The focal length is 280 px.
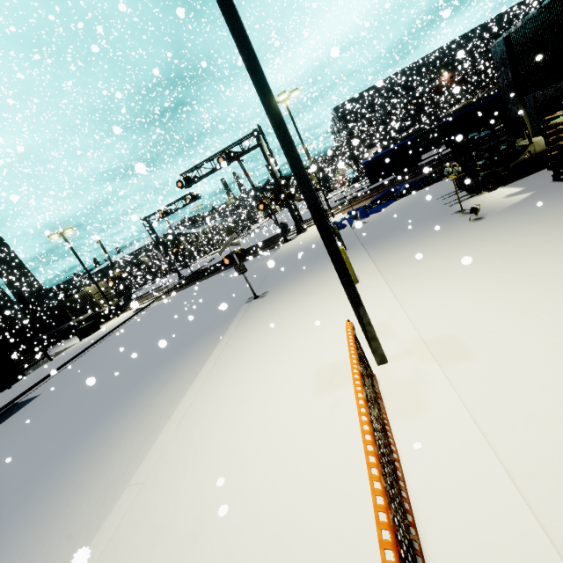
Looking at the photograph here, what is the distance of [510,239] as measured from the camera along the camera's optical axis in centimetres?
682

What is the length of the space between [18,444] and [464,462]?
13463mm

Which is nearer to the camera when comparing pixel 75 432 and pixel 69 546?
pixel 69 546

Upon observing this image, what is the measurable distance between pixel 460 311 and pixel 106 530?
263 inches

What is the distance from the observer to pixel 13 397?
1617 cm

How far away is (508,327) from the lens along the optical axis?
4.33 m

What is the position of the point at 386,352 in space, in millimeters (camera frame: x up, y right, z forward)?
(-1221, 1813, 4855)

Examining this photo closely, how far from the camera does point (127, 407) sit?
8.41 m

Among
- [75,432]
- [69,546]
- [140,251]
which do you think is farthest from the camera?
[140,251]

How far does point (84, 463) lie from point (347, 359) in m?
6.71

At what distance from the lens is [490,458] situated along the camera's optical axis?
2727mm

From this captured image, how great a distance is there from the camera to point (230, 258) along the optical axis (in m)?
11.3

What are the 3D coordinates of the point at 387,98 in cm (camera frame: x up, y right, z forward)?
(3592, 2076, 5512)

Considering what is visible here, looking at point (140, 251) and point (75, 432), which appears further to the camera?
point (140, 251)

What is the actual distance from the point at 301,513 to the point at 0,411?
66.3ft

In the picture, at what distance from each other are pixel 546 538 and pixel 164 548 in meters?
3.89

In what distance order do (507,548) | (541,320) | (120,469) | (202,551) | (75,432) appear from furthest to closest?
(75,432)
(120,469)
(541,320)
(202,551)
(507,548)

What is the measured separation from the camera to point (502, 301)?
4934 millimetres

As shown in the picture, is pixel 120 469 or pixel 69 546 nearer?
pixel 69 546

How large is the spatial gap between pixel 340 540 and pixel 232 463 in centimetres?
199

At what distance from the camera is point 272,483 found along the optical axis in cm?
356

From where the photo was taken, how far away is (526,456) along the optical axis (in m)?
2.73

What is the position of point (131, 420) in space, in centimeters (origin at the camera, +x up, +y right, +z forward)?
(-372, -403, 755)
